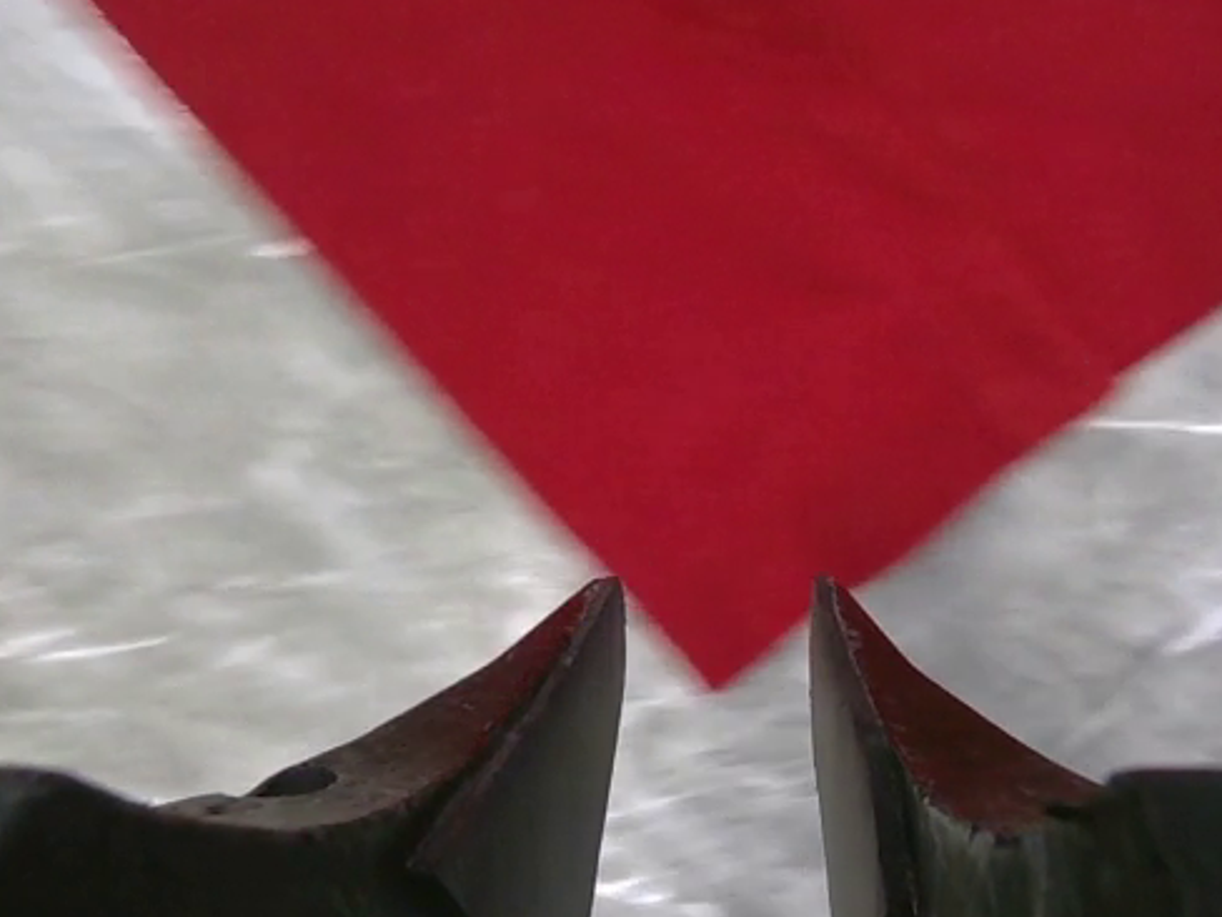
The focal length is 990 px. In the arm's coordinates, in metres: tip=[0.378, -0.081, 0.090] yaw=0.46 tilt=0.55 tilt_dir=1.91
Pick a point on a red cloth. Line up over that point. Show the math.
Red cloth: at (770, 199)
Going straight down, the gripper lands at: (702, 452)
Gap right in the image ≈ 0.015 m
Gap up in the image ≈ 0.054 m
Image right, in the arm's axes = (cos(yaw), sin(yaw)) = (cos(0.46), sin(0.46)) = (0.896, 0.444)
Image up, in the arm's axes = (-sin(yaw), cos(yaw)) = (-0.444, 0.896)
Move = gap right · image right + gap up · image up = 0.015 · (0.896, 0.444) + 0.054 · (-0.444, 0.896) = (-0.011, 0.055) m
Goal = tip + move = (0.378, -0.081) + (-0.011, 0.055) = (0.367, -0.026) m
Length of the move = √((-0.011)² + 0.055²) = 0.056 m
Lined up before moving (within 0.02 m)? 0.056 ≥ 0.02, so no
